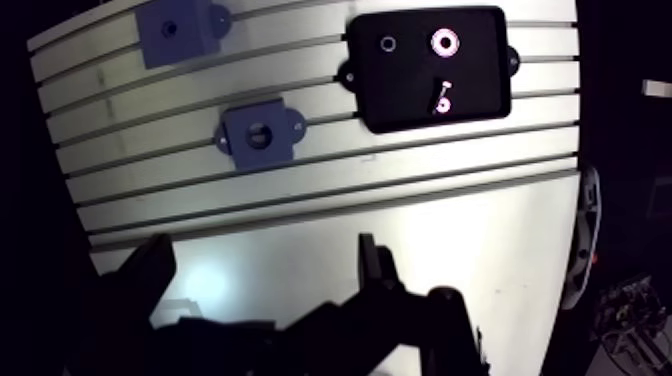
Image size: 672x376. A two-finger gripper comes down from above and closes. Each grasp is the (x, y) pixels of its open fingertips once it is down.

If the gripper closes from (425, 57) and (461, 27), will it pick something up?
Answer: Yes

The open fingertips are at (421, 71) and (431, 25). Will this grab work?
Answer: No

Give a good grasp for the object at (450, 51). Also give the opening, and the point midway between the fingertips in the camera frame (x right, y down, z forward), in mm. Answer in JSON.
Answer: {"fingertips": [[442, 65], [444, 21]], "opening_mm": 57, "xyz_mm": [140, -194, 439]}

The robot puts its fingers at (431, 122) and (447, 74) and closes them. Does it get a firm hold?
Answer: No

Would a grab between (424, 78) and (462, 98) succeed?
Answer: Yes

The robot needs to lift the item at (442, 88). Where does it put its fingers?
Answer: [[420, 87], [463, 98]]

